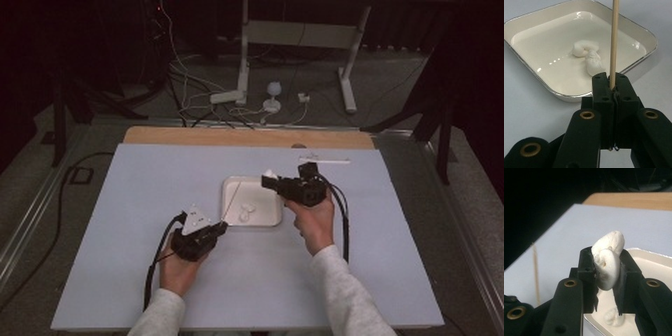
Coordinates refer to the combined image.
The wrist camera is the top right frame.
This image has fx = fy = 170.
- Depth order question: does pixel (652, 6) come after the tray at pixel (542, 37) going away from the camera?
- yes
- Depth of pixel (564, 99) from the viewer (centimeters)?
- 15.9 cm
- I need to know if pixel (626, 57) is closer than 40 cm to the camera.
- yes
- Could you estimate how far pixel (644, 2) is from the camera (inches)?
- 12.3 in
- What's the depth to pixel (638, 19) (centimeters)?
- 27.4 cm
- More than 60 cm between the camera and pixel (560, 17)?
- no
